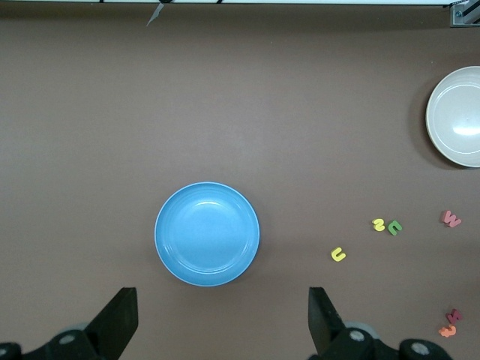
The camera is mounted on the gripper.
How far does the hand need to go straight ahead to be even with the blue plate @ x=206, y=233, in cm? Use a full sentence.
The fingertips would draw level with the blue plate @ x=206, y=233 after a forward move of 39.5 centimetres.
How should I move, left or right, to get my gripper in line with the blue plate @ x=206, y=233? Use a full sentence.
To reach the blue plate @ x=206, y=233, the hand has to go left.
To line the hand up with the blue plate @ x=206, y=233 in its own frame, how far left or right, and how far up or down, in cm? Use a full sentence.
The sideways and vertical offset from the gripper's axis to the blue plate @ x=206, y=233 is 6.0 centimetres to the left and 7.0 centimetres down.
